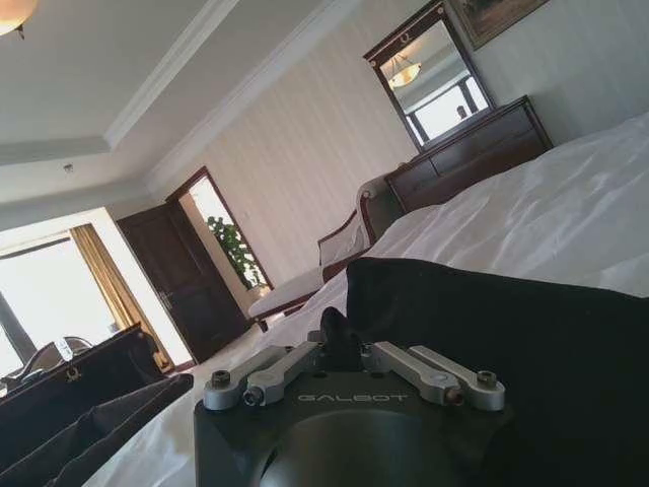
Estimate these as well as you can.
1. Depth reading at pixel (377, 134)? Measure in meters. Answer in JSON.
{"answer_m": 3.63}
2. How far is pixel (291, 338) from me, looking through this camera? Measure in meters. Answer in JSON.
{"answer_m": 0.78}
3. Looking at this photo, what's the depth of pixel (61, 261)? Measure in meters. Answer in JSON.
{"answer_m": 4.62}
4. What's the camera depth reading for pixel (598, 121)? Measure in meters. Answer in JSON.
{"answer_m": 2.85}
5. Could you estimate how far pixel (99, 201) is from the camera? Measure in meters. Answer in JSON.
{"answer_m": 4.57}
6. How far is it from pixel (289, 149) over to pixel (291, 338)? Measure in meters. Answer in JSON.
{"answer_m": 3.55}
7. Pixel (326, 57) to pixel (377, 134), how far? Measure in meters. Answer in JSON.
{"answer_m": 0.86}
